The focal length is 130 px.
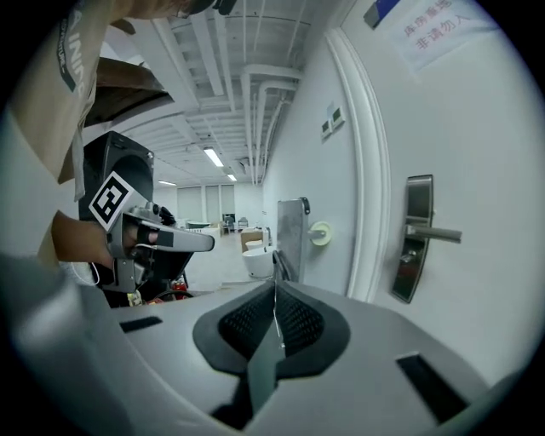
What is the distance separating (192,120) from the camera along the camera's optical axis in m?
1.633

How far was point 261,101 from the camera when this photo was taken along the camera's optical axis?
3.726ft

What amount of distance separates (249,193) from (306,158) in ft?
12.713

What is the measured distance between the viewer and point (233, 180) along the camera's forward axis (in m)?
4.261

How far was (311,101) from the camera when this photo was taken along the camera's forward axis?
0.720m

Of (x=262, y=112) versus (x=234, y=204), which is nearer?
(x=262, y=112)

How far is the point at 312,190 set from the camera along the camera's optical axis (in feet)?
2.834

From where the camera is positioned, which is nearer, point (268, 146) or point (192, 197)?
point (268, 146)

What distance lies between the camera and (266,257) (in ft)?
7.425

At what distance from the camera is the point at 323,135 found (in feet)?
2.072

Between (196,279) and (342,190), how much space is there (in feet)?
9.772

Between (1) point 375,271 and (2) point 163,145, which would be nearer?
(1) point 375,271

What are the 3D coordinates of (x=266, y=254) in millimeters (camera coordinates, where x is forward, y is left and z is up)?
(2256, 137, -648)

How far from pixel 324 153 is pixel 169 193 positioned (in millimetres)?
5458

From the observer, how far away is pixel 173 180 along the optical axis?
3.743 metres

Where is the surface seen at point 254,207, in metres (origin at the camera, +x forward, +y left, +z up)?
(4.663, 0.748, 0.393)

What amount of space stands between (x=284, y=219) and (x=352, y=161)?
0.549 meters

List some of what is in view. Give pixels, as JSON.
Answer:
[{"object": "key", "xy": [410, 253]}]
